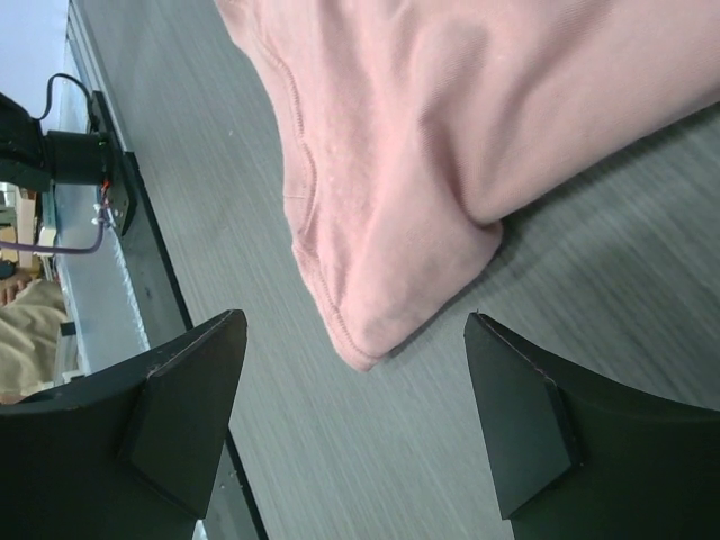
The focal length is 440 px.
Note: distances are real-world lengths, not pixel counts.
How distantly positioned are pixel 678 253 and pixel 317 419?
20.9 cm

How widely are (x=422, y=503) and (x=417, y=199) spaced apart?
0.15 metres

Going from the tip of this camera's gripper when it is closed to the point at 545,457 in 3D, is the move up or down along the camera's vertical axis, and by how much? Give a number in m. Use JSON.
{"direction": "down", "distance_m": 0.020}

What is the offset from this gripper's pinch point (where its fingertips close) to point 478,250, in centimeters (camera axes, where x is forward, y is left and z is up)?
(0.1, -4.3, 2.5)

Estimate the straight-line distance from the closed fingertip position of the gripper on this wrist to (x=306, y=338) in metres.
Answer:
0.13

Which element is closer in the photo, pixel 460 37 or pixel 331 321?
pixel 460 37

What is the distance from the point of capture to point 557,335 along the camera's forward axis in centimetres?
15.4

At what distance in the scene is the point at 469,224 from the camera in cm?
14.4

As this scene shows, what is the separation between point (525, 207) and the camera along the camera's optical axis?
158mm

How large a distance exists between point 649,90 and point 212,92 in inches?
12.19

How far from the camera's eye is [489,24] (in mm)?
132

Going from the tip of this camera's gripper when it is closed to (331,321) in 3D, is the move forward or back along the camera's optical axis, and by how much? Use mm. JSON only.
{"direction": "forward", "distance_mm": 70}

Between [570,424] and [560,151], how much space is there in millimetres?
76

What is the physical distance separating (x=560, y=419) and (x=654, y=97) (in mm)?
78

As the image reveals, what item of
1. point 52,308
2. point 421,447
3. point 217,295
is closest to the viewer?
point 421,447

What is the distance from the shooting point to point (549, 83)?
4.75 inches

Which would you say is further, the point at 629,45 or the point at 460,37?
the point at 460,37

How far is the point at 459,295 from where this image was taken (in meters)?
0.18

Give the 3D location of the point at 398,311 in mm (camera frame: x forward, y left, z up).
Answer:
(182, -15, -17)

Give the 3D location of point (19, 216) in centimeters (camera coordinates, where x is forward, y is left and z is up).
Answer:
(85.3, 67.0, 10.4)

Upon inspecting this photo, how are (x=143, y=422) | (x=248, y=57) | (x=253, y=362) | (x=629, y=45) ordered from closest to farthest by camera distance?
(x=143, y=422) < (x=629, y=45) < (x=248, y=57) < (x=253, y=362)

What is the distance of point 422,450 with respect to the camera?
0.21m

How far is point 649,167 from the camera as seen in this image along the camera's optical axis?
0.420 ft

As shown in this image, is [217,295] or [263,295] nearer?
[263,295]

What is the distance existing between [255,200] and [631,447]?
0.27 metres

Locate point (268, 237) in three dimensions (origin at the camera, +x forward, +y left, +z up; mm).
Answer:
(292, 62, 21)

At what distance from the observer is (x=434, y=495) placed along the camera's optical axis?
0.666ft
